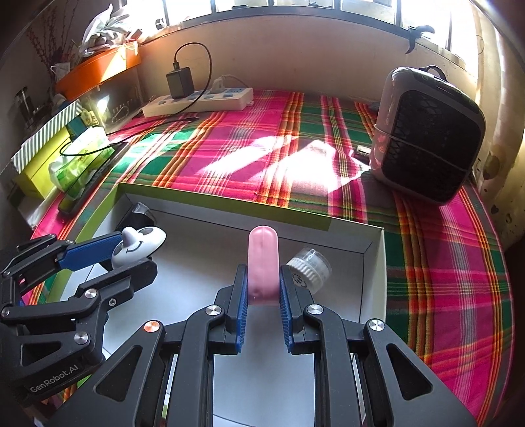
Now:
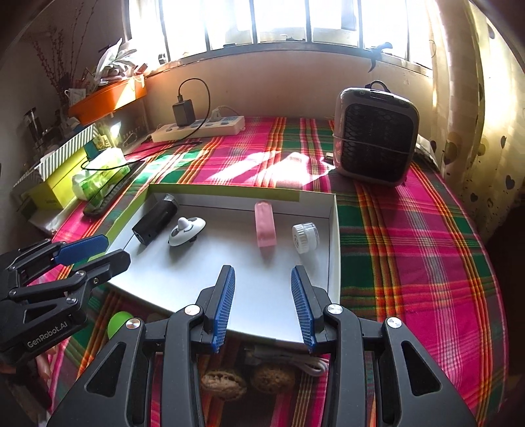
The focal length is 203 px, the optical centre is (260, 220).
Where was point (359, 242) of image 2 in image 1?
[398, 293]
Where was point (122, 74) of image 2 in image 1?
[110, 42]
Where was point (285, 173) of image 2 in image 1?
[305, 171]
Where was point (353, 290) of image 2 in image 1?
hidden
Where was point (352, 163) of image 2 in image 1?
[395, 168]
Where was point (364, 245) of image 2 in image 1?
[404, 298]
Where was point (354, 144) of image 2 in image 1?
[403, 145]
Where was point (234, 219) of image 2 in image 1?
[228, 244]
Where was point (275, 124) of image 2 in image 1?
[291, 100]
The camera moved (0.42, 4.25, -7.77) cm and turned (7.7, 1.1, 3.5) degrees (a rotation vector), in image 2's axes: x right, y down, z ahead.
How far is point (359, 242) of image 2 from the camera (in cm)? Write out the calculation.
In image 1: (398, 293)
Lens distortion: too large to triangulate
Depth ≈ 19.4 cm
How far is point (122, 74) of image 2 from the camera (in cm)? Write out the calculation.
In image 1: (110, 42)
Lens distortion: too large to triangulate
Depth ≈ 33.4 cm
